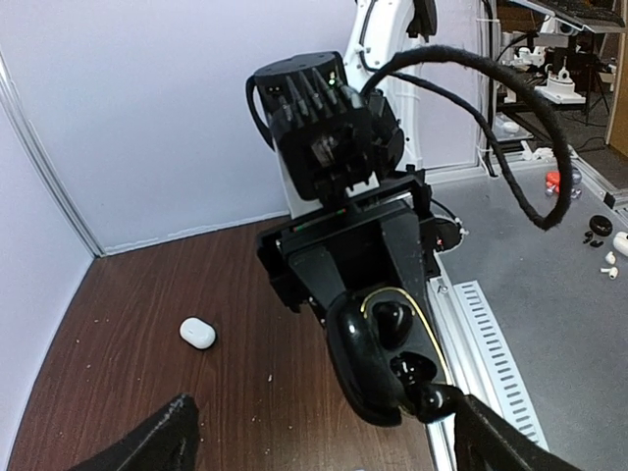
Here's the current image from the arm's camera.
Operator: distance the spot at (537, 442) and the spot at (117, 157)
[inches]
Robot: The segment joining the spot at (537, 442) and the spot at (117, 157) has a length of 34.9 inches.
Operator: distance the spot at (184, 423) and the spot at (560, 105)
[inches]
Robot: The segment joining the spot at (184, 423) and the spot at (560, 105) has a length of 51.4 inches.
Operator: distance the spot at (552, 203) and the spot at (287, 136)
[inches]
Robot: The segment joining the spot at (552, 203) and the spot at (287, 136) has a length of 25.1 inches.
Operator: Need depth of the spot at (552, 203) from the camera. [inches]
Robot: By my estimate, the spot at (552, 203) is 21.4 inches from the camera.
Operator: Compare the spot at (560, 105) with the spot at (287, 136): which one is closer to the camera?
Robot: Checking the spot at (560, 105) against the spot at (287, 136), the one with less depth is the spot at (287, 136).
